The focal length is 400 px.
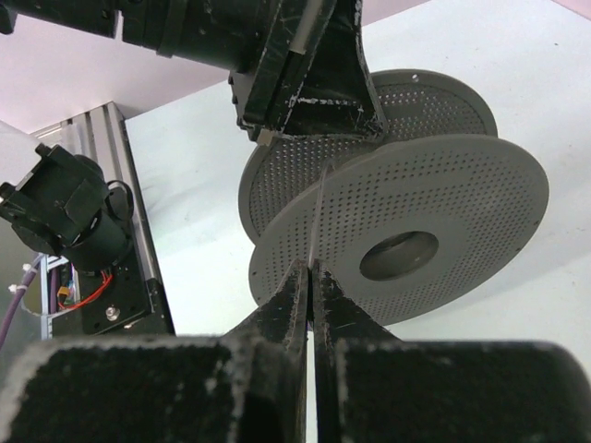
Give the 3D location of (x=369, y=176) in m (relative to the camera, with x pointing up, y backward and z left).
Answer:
(0.022, -0.197, -0.037)

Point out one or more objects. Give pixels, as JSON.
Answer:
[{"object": "thin black cable", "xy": [314, 237]}]

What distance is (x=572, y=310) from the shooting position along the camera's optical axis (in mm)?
346

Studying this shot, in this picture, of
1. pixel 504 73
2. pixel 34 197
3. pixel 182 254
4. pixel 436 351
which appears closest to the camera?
pixel 436 351

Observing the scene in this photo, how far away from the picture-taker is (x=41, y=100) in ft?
2.062

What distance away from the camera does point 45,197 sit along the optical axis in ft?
1.170

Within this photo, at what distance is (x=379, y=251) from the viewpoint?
0.892 feet

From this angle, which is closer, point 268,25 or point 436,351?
point 436,351

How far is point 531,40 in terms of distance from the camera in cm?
58.0

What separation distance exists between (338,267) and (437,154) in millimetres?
93

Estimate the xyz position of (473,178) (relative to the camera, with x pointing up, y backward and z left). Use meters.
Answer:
(0.023, -0.211, -0.097)

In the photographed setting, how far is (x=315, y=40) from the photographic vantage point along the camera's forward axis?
6.74 inches

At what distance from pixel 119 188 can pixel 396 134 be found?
401 mm

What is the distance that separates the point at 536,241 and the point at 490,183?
0.744 ft

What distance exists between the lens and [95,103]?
0.666m

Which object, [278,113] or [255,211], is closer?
[278,113]

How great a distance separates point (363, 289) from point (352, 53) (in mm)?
155

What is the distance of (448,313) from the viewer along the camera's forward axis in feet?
1.202
